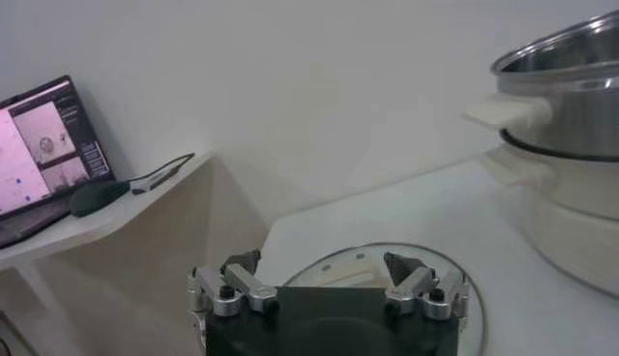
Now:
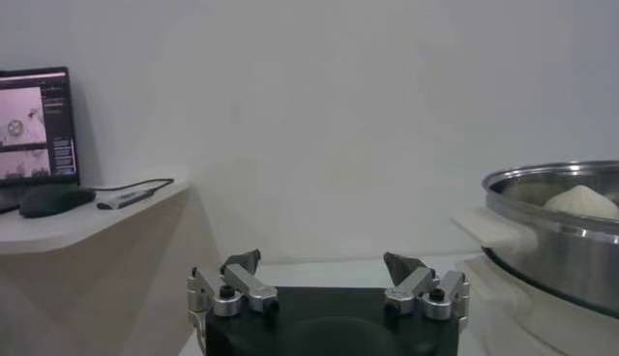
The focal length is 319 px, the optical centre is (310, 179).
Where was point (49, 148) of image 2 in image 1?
[80, 155]
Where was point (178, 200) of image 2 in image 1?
[204, 170]
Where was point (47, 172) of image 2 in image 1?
[86, 177]
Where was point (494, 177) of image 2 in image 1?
[505, 59]
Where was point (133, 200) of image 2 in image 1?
[162, 180]
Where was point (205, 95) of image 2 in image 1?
[199, 64]
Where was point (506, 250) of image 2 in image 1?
[519, 127]
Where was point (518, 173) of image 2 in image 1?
[532, 49]
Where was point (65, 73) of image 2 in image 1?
[68, 81]
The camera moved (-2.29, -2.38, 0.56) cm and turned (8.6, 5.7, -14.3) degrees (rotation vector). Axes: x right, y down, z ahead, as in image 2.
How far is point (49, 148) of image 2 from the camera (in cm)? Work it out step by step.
Same point in image 1: (80, 155)
Lens distortion: small
Corrected for the turn = (80, 155) rotated by (-8.6, -5.7, 14.3) degrees = (40, 139)
Shift in x = 40 - 49 = -9 px, too small to triangulate
Estimated depth ≈ 67.2 cm
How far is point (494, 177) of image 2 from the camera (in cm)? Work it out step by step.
Same point in image 1: (505, 59)
Lens distortion: small
Corrected for the turn = (505, 59) rotated by (-8.6, -5.7, 14.3) degrees = (474, 158)
Shift in x = 474 - 494 = -20 px
Pixels from centre = 474 - 310 = 164 px
Depth = (focal length × move right - pixels from centre × move ahead) / shift = (319 × (-2.29) - 164 × 0.56) / (-20) = (-730.51 - 91.84) / (-20) = -822.35 / (-20) = 41.1 cm
